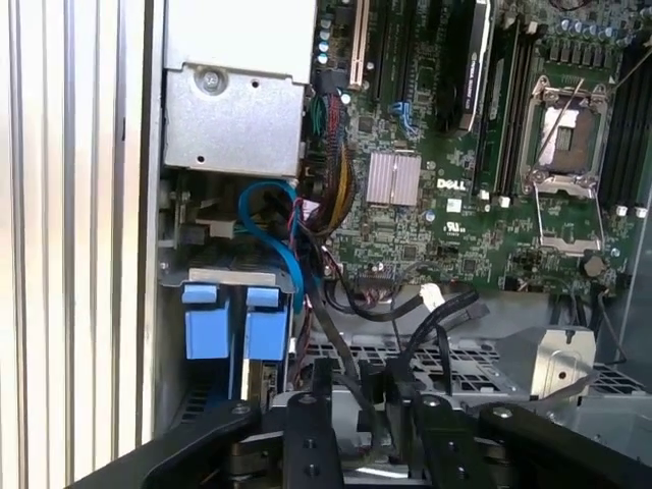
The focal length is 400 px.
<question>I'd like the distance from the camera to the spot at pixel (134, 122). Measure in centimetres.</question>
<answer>33.9</answer>
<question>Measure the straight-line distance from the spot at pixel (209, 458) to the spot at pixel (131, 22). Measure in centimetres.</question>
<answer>35.5</answer>
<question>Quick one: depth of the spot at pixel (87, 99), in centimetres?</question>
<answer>33.0</answer>
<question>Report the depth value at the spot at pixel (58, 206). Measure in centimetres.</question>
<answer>33.9</answer>
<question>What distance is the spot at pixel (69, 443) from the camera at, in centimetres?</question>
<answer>37.4</answer>
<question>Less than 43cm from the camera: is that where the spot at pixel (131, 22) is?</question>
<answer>yes</answer>
